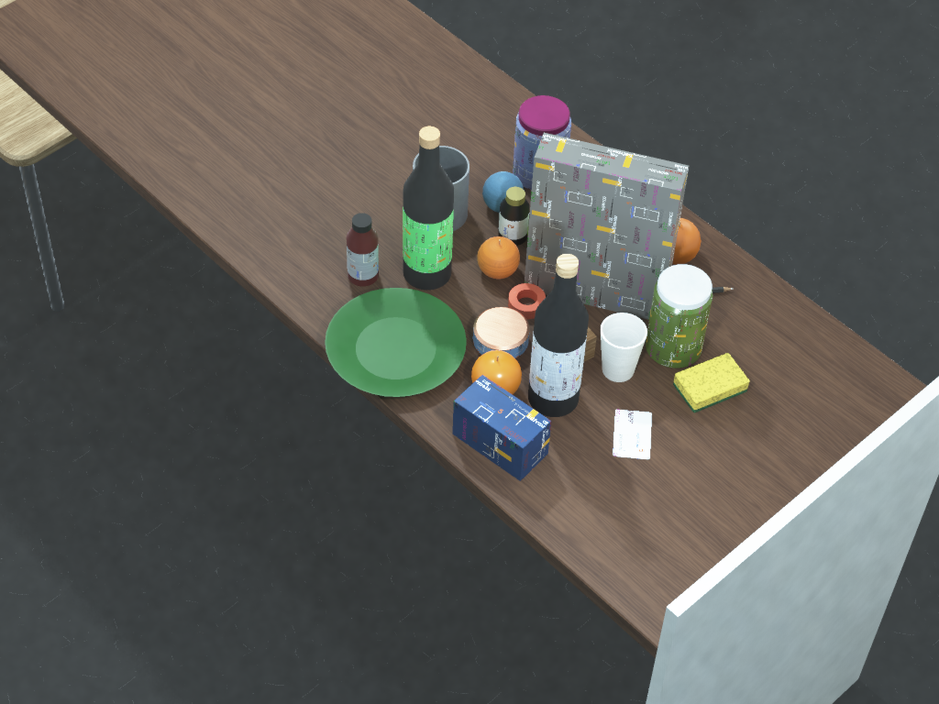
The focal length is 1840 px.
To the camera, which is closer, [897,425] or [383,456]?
[897,425]

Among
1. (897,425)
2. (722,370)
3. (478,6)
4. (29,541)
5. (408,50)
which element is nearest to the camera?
(897,425)

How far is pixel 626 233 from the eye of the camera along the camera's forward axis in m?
2.706

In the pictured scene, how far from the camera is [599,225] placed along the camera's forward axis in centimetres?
271.2

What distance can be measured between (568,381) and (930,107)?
6.748 feet

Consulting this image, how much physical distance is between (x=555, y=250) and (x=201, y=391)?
4.008 feet

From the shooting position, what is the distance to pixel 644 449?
8.793 ft

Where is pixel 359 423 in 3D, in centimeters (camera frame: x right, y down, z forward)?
(-22.2, 14.6, 372.8)

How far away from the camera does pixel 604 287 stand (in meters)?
2.810

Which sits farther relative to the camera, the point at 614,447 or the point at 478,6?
the point at 478,6

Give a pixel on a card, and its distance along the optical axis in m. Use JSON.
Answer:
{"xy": [632, 434], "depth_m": 2.696}

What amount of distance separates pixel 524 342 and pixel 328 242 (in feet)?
1.242

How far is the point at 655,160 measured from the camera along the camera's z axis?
2.645 m

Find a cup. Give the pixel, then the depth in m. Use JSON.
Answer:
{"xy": [621, 345], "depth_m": 2.766}

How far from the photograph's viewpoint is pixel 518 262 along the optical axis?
2858mm

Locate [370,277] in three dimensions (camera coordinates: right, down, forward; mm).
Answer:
(-154, -116, 2851)

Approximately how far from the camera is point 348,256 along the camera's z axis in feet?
9.269

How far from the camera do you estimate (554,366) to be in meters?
2.621

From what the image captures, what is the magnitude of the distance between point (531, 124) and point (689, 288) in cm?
41.2
